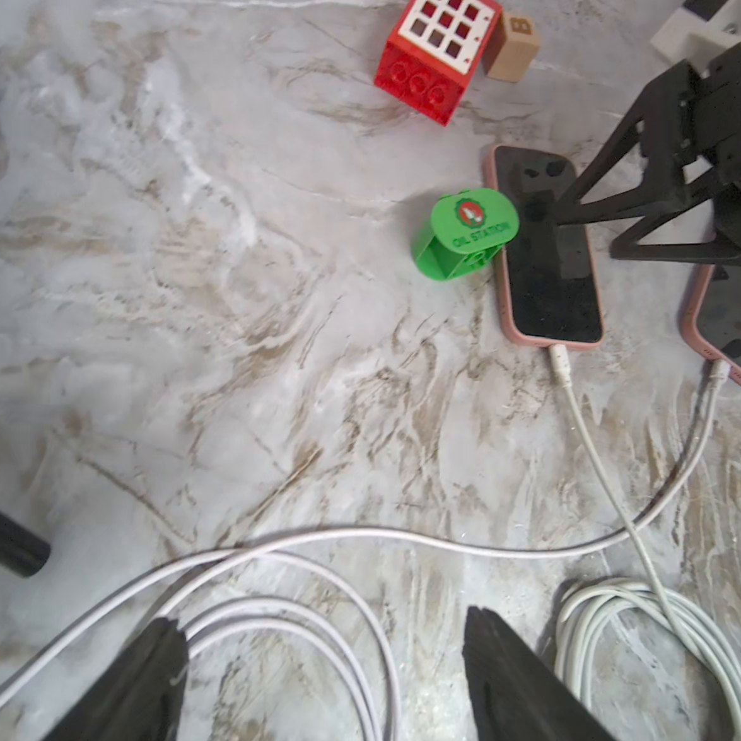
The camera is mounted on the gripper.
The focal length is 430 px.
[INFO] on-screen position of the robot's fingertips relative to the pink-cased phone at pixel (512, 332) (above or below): Below
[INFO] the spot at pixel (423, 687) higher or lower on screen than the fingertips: Lower
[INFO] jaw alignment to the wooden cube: Right: 14 centimetres, then up: 16 centimetres
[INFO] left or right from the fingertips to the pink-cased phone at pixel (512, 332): Right
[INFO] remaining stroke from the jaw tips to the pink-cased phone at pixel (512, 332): 21 centimetres
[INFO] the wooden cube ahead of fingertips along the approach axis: 34 centimetres
